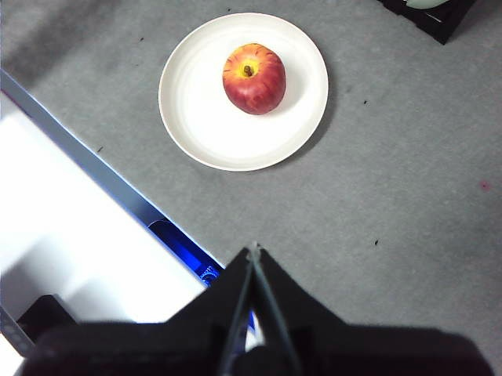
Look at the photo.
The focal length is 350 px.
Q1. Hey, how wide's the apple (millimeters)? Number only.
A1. 67

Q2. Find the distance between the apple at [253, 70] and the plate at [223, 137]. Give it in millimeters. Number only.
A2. 89

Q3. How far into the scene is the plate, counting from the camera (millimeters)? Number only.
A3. 425

